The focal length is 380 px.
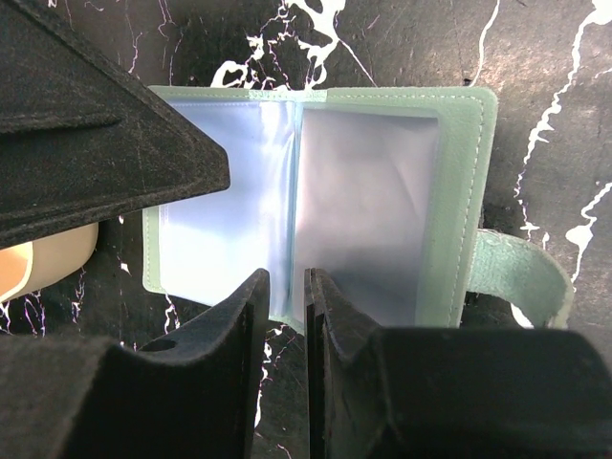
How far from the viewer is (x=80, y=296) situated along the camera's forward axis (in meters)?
0.24

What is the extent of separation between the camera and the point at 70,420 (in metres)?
0.03

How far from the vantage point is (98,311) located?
23.9cm

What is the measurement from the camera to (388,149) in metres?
0.12

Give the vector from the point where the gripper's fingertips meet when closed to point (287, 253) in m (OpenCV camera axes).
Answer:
(0.000, -0.008, 0.014)

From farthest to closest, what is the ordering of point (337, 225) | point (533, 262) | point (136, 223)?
point (136, 223), point (337, 225), point (533, 262)

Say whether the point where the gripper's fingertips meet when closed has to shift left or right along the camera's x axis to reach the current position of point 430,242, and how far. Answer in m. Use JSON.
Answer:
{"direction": "right", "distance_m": 0.050}

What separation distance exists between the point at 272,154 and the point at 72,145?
7.9 cm

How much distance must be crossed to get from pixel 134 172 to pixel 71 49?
0.099 ft

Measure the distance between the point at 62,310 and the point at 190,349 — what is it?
0.24m

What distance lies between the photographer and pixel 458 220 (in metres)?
0.12

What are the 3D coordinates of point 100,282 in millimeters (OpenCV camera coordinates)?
(-127, 31, 231)

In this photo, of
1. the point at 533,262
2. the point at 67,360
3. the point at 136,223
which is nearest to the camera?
the point at 67,360

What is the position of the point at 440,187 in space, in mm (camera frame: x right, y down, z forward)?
(42, -14, 119)

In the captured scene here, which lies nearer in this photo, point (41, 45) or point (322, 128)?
point (41, 45)

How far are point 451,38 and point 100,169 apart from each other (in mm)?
117

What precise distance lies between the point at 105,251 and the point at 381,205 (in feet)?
0.57

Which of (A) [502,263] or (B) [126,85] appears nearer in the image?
(B) [126,85]

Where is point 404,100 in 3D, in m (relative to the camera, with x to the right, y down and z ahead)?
(0.031, -0.042, 0.119)

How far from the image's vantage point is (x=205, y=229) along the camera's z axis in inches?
6.91

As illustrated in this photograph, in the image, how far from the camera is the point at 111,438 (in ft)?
0.11

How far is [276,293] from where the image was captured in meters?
0.17

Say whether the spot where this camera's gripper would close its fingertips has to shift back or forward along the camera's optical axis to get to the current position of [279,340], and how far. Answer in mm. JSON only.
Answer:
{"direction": "forward", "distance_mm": 36}

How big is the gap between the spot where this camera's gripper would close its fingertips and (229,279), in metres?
0.04

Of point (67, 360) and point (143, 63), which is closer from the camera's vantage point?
point (67, 360)

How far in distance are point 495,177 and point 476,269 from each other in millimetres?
33

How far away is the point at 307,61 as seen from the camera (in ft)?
0.48
